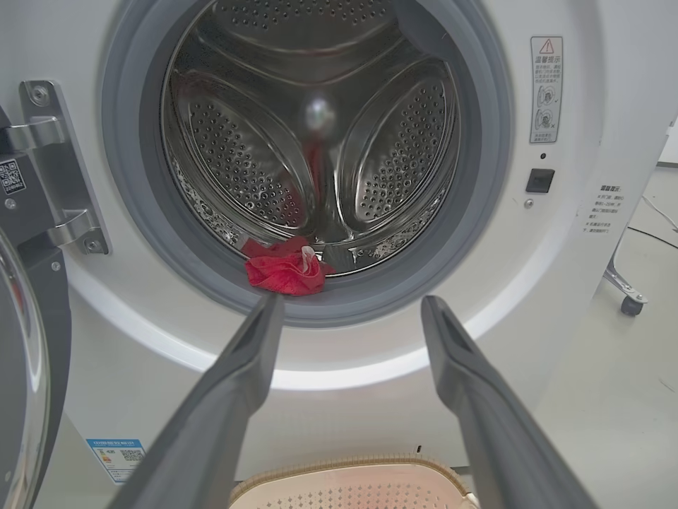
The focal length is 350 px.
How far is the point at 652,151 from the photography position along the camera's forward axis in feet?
0.843

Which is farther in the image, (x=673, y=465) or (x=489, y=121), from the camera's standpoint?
(x=673, y=465)

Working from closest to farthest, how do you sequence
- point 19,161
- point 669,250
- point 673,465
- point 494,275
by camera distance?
1. point 19,161
2. point 494,275
3. point 673,465
4. point 669,250

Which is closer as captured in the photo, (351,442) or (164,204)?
(164,204)

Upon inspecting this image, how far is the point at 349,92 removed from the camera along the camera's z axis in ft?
1.704

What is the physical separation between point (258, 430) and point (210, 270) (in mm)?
211

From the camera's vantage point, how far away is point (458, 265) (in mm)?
326

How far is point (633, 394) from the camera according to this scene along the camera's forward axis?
64.5 cm

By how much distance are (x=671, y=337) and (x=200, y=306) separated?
1083 mm

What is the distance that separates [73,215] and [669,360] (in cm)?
110.1

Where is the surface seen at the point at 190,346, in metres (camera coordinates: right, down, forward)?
(-0.151, 0.095, 0.359)

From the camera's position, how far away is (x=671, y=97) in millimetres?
236

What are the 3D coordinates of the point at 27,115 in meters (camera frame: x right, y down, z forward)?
(-0.215, -0.096, 0.239)

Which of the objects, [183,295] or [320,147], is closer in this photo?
[183,295]

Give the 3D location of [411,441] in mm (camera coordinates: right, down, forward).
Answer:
(93, 241, 436)

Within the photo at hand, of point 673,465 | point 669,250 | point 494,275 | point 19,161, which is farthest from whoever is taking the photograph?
point 669,250

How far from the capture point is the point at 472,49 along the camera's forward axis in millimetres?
230

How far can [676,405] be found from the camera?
62.0cm

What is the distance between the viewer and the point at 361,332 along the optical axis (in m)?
0.364

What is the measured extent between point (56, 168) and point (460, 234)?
32.5 centimetres

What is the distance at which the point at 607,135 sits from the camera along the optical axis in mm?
250

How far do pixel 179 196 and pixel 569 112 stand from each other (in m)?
0.339

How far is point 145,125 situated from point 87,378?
26.5 cm
